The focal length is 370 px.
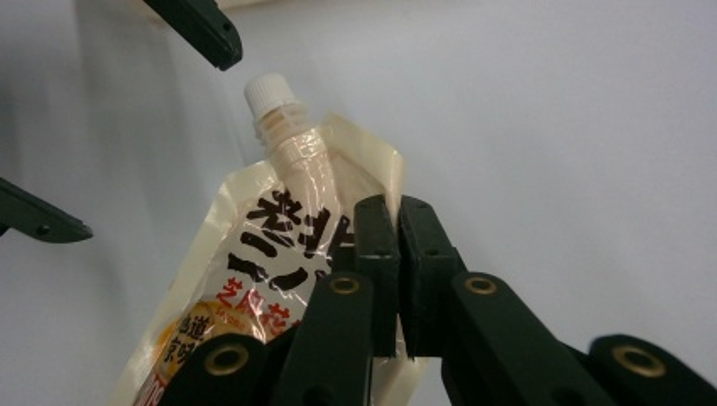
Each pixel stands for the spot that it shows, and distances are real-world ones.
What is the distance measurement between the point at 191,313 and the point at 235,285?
0.01m

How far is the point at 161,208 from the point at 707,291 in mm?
253

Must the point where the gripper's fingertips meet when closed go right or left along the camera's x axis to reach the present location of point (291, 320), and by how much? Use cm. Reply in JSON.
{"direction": "left", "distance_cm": 2.6}

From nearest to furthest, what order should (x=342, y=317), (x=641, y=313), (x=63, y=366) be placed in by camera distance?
(x=342, y=317), (x=63, y=366), (x=641, y=313)

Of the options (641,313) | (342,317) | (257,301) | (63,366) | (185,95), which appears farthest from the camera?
(185,95)

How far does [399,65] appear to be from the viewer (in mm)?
212

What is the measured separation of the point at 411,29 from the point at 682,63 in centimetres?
17.5

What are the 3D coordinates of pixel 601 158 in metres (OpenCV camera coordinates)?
(0.131, -0.024, 0.196)

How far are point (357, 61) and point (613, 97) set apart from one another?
0.15 m

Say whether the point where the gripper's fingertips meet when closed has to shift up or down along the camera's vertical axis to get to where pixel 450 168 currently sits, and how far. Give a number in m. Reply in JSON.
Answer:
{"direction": "up", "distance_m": 0.024}

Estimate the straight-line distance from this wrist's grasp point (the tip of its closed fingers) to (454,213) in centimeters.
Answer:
7.3

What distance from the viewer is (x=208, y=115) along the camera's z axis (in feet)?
0.61

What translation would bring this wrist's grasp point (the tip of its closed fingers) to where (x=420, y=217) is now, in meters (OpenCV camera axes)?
(0.007, -0.003, -0.021)

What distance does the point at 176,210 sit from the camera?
164 mm

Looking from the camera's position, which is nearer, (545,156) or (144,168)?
(144,168)

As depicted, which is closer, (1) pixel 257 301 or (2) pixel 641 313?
(1) pixel 257 301

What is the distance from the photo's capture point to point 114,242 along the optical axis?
155mm

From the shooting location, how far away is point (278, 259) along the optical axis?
10.0cm

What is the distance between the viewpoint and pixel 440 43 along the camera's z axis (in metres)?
0.22

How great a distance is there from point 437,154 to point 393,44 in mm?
78

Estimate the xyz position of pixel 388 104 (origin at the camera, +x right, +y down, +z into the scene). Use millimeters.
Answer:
(16, -53, 199)

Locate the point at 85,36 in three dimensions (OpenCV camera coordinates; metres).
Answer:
(-0.149, -0.091, 0.200)

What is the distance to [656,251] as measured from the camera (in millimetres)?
176

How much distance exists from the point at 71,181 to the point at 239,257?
0.12 metres

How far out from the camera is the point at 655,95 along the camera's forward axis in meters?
0.22

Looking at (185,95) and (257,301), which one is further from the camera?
(185,95)

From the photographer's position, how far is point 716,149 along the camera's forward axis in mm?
206
